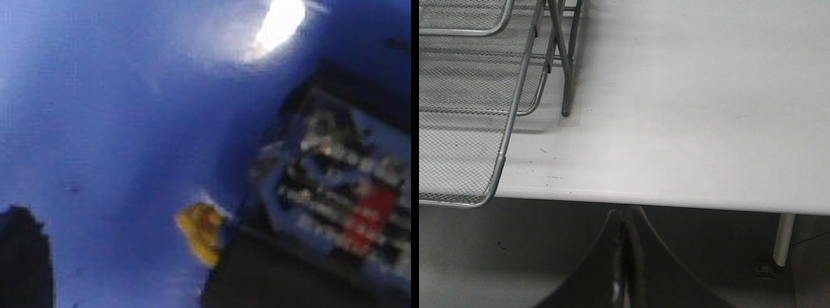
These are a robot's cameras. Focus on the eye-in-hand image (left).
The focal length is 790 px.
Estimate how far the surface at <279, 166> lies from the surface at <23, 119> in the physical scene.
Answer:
6 cm
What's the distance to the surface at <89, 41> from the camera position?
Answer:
15 cm
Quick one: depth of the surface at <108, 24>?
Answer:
14 cm
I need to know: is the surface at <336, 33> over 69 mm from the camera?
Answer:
yes
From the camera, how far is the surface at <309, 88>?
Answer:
11 cm
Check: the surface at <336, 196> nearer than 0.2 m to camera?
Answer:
yes
